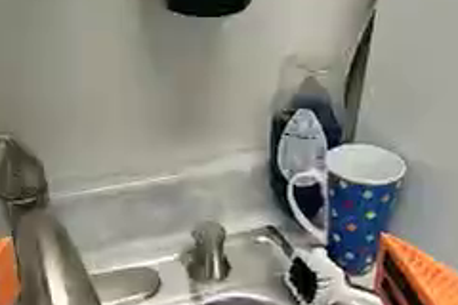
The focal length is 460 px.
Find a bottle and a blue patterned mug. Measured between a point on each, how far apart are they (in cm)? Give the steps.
Bottle: at (308, 119), depth ≈ 55.4 cm
Blue patterned mug: at (361, 180), depth ≈ 51.6 cm
Difference in the image plane ≈ 8.7 cm
Depth difference = 55.4 − 51.6 = 3.8 cm
Distance = √(difference in the image plane² + depth difference²) = √(8.7² + 3.8²) = 9.5 cm
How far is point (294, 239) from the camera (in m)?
0.629
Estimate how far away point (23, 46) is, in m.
0.496
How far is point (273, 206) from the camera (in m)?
0.663
